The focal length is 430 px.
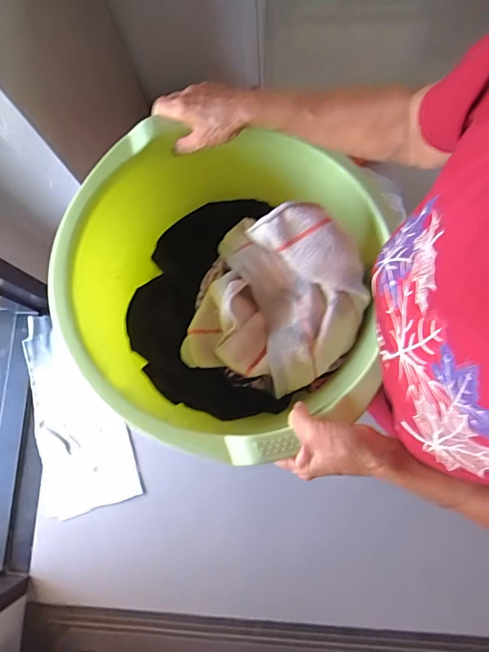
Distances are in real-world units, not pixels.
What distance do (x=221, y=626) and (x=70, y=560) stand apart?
45.9cm

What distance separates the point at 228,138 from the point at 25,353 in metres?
1.104

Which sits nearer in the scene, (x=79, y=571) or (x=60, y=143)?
(x=79, y=571)

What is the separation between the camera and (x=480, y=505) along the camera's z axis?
372 millimetres

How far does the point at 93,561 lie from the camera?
3.963 feet

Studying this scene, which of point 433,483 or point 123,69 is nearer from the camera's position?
point 433,483

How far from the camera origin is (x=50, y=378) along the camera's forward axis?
1333 mm

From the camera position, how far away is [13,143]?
1.188m

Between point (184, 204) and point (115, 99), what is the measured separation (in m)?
1.061

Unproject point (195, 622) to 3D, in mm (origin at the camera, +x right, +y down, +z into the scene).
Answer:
(-135, 813, 1176)

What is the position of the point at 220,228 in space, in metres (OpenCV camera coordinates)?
(-0.036, -0.148, 0.657)

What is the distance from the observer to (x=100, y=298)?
0.597 metres

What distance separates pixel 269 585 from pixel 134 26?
5.413 ft

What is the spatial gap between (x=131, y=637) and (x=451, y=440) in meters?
1.230

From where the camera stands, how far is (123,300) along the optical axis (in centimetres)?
63.4

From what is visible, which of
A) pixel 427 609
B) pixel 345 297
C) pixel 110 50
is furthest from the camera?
pixel 110 50

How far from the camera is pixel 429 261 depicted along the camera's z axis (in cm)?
30.6

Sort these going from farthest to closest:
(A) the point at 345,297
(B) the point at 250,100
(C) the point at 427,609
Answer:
(C) the point at 427,609
(A) the point at 345,297
(B) the point at 250,100

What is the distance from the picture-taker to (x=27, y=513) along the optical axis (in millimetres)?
1267

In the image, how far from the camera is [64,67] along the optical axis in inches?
48.46

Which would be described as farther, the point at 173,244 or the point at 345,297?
the point at 173,244

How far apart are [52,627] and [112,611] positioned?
166 millimetres

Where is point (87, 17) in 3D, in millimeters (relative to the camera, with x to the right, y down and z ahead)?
(-411, -810, 1127)
